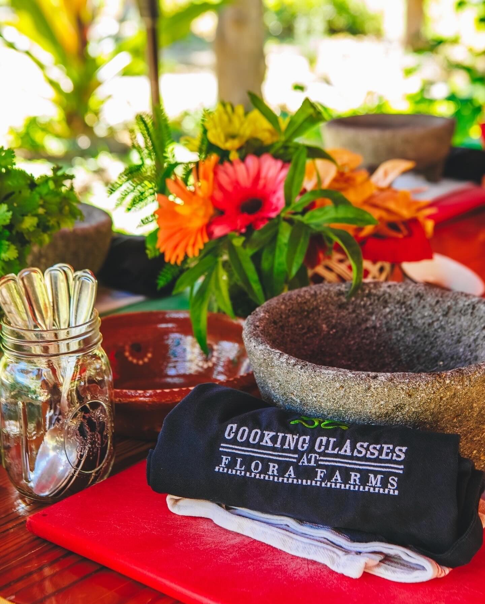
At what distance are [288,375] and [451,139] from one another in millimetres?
1129

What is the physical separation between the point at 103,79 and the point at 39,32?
49 cm

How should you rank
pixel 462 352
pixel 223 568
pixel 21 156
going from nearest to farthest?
pixel 223 568, pixel 462 352, pixel 21 156

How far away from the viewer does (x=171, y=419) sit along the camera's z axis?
1.77 ft

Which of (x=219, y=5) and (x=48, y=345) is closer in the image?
(x=48, y=345)

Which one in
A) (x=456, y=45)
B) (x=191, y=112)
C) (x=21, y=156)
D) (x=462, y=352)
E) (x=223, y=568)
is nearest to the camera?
(x=223, y=568)

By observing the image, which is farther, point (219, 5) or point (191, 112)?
point (191, 112)

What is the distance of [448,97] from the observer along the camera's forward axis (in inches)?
90.5

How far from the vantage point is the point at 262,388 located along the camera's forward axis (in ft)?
1.92

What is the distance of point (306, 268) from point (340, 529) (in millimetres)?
337

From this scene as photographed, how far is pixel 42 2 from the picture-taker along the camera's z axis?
431 centimetres

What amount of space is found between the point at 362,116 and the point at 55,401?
1.22m

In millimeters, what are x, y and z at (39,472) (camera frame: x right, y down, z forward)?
(-165, 139, 587)

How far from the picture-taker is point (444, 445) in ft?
1.57

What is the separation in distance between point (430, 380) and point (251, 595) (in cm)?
19

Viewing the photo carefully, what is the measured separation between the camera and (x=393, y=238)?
849 millimetres

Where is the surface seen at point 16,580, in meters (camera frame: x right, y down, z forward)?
(-0.16, 0.20, 0.51)

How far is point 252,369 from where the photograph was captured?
62 cm

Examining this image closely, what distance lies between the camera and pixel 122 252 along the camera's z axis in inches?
43.9

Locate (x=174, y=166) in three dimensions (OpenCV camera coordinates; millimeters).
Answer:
(-73, -146, 777)

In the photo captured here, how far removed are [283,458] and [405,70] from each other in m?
2.77

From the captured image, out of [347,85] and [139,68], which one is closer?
[347,85]

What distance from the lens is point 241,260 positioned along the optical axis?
71 cm
